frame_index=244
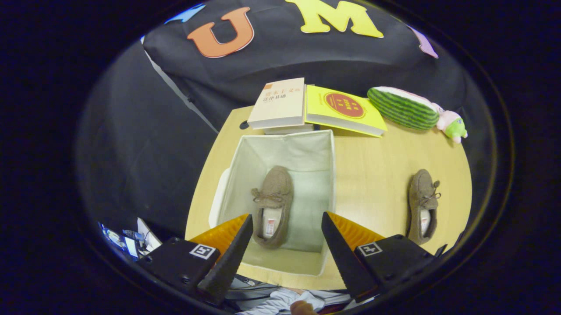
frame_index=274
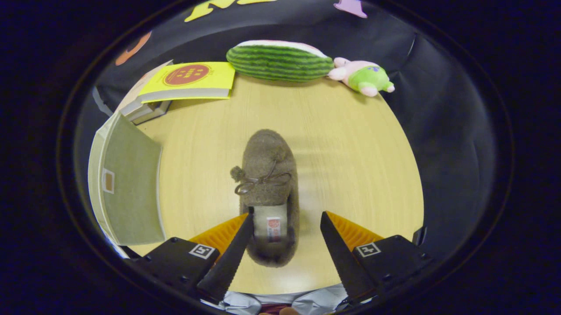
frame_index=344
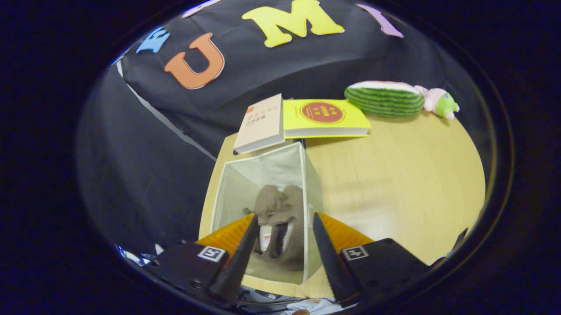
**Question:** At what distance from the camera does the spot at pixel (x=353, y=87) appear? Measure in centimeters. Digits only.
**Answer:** 34.5

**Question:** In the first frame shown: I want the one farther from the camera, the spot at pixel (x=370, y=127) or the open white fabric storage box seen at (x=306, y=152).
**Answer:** spot at pixel (x=370, y=127)

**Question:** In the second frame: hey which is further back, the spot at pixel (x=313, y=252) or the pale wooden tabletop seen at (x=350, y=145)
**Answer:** pale wooden tabletop seen at (x=350, y=145)

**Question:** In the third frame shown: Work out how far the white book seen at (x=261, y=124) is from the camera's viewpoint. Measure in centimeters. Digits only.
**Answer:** 42.8

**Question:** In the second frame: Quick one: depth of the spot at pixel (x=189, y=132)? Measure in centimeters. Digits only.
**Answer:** 26.4

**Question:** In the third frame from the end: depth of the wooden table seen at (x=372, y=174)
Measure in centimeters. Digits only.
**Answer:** 32.0

